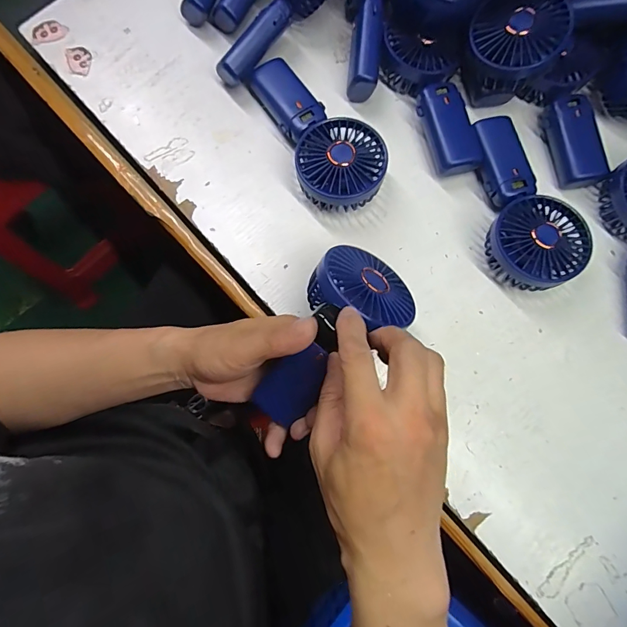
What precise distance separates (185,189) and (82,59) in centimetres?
20.0

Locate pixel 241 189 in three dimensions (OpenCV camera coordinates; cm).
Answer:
(-7.5, -12.9, 41.7)

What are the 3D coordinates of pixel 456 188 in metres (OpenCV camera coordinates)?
(0.150, -0.131, 0.420)

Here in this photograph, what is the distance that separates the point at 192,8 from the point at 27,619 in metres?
0.545

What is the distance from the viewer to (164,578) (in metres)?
0.294

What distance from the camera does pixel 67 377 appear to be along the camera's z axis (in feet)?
1.076

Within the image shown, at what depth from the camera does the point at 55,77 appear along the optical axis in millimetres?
442

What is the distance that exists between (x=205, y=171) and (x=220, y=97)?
0.287 ft

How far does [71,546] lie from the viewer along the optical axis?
25.5 cm

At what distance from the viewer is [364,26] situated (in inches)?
15.64

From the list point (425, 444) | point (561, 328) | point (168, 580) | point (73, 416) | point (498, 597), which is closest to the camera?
point (425, 444)

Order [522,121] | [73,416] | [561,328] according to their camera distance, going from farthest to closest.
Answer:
[522,121]
[561,328]
[73,416]

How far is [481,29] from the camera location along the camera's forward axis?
1.247 ft

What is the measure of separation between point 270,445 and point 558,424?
27.3 centimetres

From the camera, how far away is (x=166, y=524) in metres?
0.330

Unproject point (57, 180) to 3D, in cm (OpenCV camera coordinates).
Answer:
(-50.8, -26.4, 79.5)

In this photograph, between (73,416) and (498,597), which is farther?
(498,597)

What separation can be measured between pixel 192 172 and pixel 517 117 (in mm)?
361

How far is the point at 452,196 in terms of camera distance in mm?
420

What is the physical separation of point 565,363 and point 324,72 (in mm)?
392

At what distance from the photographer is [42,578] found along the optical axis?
0.741 ft

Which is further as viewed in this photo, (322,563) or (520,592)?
(322,563)
